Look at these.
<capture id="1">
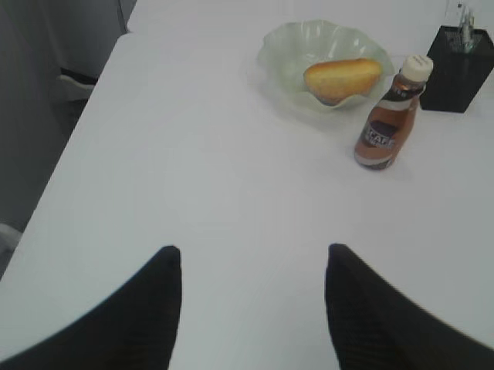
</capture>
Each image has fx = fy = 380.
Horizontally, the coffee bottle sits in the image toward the right.
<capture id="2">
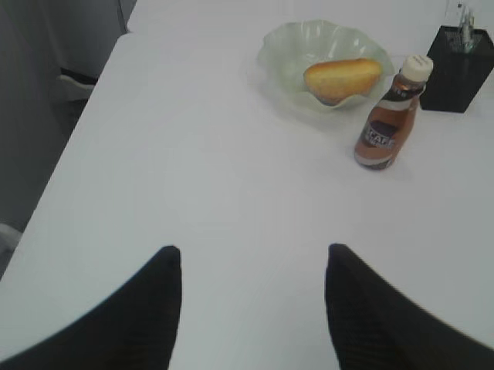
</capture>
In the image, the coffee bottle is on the right.
